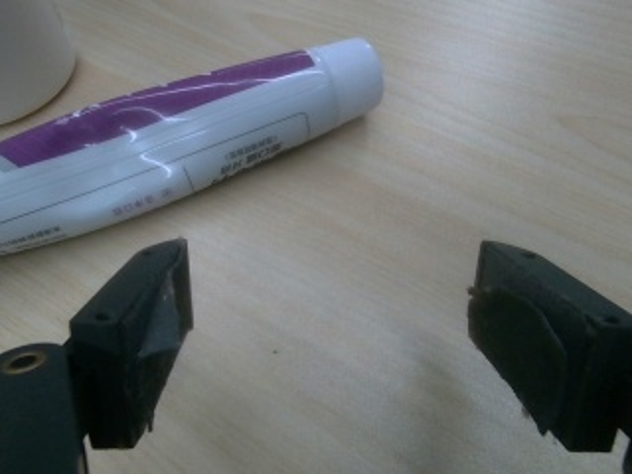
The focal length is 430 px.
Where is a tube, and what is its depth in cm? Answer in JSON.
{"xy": [93, 168], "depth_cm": 13.1}
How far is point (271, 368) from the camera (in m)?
0.122
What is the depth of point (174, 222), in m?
0.149
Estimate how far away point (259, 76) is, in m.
0.142
